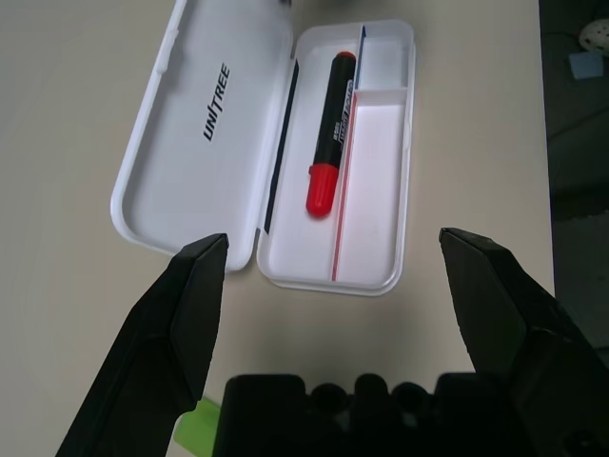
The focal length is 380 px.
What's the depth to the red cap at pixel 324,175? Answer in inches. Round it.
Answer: 9 inches
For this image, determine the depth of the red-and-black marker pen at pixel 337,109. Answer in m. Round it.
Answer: 0.25 meters
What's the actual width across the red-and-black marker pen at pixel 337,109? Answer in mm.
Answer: 16 millimeters
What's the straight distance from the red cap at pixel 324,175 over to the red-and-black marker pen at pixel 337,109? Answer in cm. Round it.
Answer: 5 centimeters
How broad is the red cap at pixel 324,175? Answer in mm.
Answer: 16 millimeters
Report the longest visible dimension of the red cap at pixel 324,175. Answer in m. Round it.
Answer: 0.03 meters
